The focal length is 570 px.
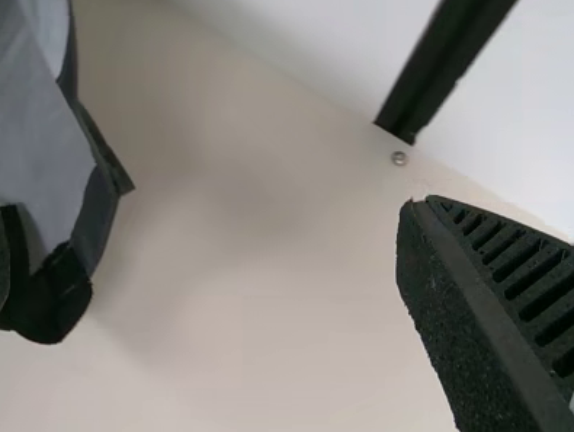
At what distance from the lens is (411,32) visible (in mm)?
413

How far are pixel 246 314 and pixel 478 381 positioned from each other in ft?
1.116

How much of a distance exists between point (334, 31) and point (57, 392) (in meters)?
0.331

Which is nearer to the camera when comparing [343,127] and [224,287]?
[224,287]

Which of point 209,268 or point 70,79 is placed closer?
point 70,79

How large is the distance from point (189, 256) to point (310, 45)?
0.665 ft

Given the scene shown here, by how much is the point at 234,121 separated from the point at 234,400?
0.224m

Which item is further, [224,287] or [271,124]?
[271,124]

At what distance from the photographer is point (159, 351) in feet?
1.285

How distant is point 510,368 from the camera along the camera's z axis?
0.073m

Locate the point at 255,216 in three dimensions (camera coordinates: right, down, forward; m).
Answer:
(-0.026, 0.000, 0.448)

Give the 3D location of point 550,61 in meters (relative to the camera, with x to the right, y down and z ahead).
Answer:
(0.170, -0.100, 0.377)

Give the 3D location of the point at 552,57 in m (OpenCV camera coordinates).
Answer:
(0.170, -0.102, 0.373)

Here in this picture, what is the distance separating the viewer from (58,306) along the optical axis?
34.0 centimetres

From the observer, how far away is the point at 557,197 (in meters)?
0.467

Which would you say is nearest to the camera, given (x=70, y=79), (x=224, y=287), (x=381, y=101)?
(x=70, y=79)

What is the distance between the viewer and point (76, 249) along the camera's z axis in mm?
331

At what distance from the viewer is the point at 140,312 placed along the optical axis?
40.0 cm

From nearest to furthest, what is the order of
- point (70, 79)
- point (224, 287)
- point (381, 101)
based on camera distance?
point (70, 79), point (224, 287), point (381, 101)

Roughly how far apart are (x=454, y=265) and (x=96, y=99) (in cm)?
42.7

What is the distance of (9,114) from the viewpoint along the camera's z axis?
394 mm

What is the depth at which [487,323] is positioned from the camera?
0.266 ft
